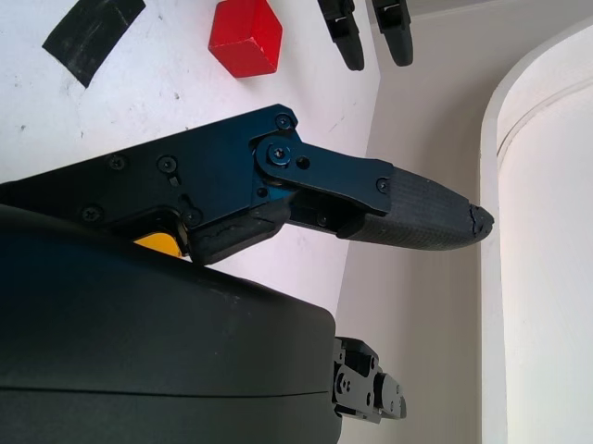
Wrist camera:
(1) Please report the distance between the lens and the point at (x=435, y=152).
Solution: 74.6 centimeters
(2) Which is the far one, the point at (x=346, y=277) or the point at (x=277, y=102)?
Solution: the point at (x=346, y=277)
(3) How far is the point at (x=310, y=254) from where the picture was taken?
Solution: 54.3 centimeters
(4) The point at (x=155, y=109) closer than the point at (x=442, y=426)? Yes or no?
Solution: yes
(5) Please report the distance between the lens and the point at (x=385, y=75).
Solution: 89.4 centimeters
